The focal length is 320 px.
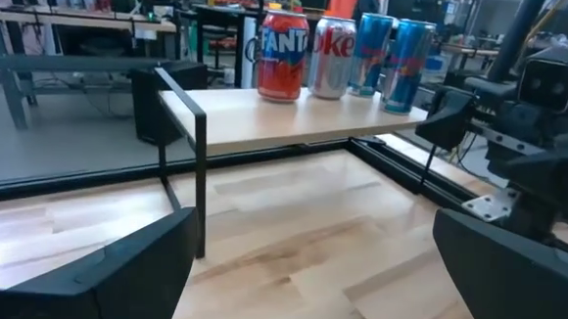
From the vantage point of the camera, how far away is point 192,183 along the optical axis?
535 mm

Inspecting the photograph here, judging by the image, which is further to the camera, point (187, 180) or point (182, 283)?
point (187, 180)

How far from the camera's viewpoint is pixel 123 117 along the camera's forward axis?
3.017 metres

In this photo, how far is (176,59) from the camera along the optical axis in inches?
120.64

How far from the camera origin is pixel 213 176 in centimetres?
56.4

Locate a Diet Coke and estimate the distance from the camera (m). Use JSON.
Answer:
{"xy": [330, 58], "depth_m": 0.503}

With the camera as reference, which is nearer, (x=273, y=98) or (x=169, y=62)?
(x=273, y=98)

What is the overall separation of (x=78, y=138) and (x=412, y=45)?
275.9 centimetres

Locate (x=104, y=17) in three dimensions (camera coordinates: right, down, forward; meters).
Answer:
(-1.445, -1.146, 2.577)

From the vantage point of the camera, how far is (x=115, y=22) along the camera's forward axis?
2.517 metres

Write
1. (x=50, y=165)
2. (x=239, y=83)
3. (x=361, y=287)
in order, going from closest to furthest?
1. (x=361, y=287)
2. (x=50, y=165)
3. (x=239, y=83)

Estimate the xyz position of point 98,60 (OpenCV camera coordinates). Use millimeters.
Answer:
(-1620, -867, 2792)

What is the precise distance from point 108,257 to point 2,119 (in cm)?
352.5

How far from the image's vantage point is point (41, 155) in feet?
7.350

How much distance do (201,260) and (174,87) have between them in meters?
0.216

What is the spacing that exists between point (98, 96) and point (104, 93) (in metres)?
0.072

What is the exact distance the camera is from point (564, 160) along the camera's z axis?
9.10 inches

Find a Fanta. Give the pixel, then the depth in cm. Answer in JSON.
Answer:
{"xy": [283, 56], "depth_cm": 45.0}

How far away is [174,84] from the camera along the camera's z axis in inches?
15.98
